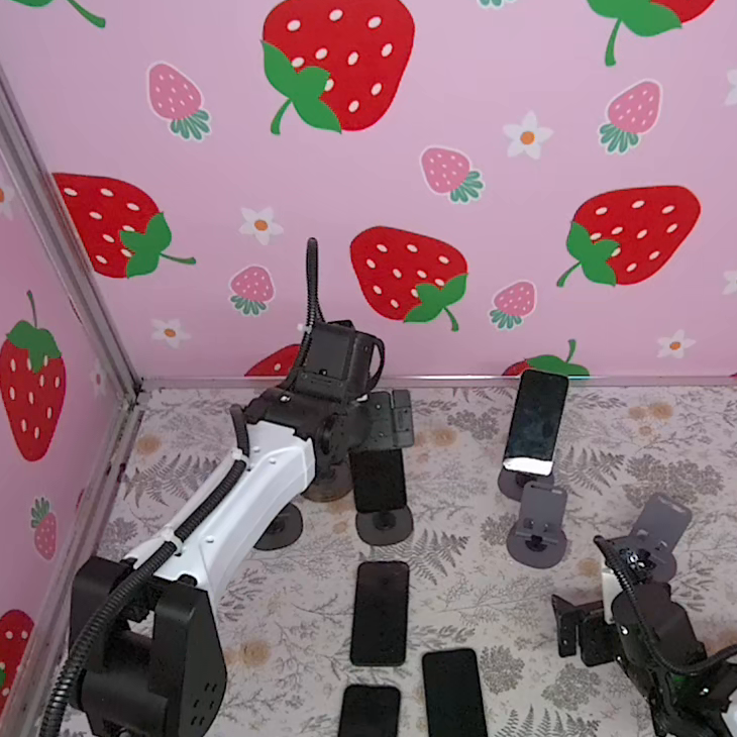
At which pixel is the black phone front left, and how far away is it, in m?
(381, 596), 0.966 m
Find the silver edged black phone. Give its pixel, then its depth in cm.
(452, 700), 88.2 cm
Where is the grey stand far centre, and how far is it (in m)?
(515, 482), 1.106 m
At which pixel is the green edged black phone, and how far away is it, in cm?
(533, 440), 103.7 cm
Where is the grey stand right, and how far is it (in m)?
(663, 521), 0.951 m
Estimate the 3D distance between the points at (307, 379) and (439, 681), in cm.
42.4
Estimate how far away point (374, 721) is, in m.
0.873
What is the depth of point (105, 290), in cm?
111.9
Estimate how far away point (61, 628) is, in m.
0.983
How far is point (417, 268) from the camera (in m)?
1.108
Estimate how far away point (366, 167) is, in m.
0.964
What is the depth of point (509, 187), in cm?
100.8
